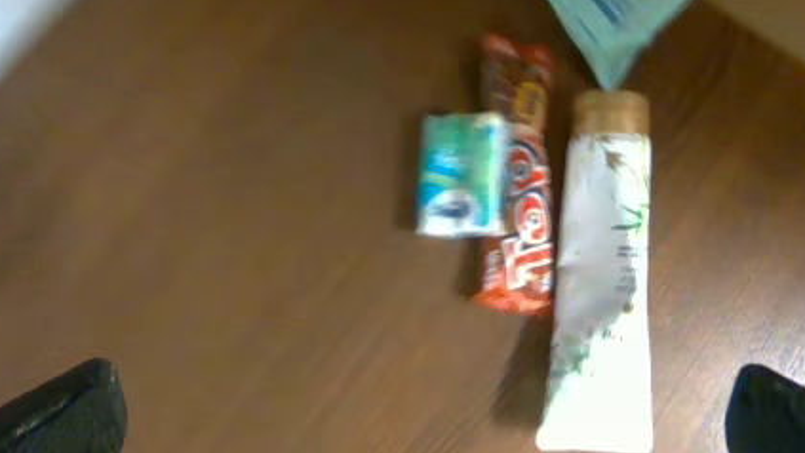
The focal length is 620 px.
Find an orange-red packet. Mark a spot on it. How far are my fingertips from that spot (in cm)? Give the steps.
Where the fingertips would meet: pixel (421, 395), depth ≈ 9.5 cm
Orange-red packet: pixel (518, 65), depth ≈ 41.0 cm
Forward = object depth - fingertip depth = 41.0 - 9.5 = 31.5 cm
Right of the fingertips ≈ 6.4 cm
Down from the fingertips ≈ -10.3 cm
Total distance = sqrt(forward^2 + right^2 + down^2) = sqrt(31.5^2 + 6.4^2 + (-10.3)^2) = 33.8 cm
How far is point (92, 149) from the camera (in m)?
0.424
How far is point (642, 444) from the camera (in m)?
0.357
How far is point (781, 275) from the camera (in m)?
0.395
